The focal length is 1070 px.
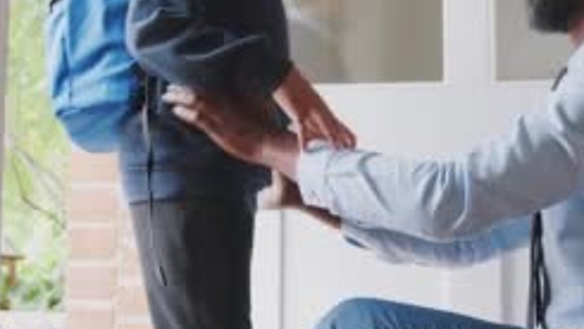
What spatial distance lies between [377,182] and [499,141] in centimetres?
14

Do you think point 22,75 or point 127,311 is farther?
point 22,75

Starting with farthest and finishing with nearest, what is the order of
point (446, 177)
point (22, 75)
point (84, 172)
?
1. point (22, 75)
2. point (84, 172)
3. point (446, 177)

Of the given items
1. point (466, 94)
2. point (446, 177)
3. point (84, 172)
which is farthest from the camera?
point (84, 172)

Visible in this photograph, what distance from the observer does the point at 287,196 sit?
4.70ft

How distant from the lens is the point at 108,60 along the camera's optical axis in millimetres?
1380

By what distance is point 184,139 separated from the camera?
4.45 feet

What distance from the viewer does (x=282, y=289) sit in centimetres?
210

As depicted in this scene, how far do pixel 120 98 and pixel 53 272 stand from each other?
118 inches

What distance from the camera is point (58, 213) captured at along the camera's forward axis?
424 cm

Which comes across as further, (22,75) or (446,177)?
(22,75)

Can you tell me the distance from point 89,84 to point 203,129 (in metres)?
0.19

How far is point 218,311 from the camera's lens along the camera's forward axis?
136 centimetres

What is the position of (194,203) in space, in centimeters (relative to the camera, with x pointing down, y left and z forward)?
(5, 12, 136)

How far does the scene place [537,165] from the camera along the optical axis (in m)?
1.11

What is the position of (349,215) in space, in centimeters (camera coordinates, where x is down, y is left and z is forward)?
(6, -6, 120)

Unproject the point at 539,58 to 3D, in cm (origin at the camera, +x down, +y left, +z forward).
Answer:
(-21, -50, 210)

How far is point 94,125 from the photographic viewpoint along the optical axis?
1.42m

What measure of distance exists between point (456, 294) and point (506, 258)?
0.12 m

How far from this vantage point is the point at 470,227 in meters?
1.13

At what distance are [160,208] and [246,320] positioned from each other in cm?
18

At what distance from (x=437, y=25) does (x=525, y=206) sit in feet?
3.49
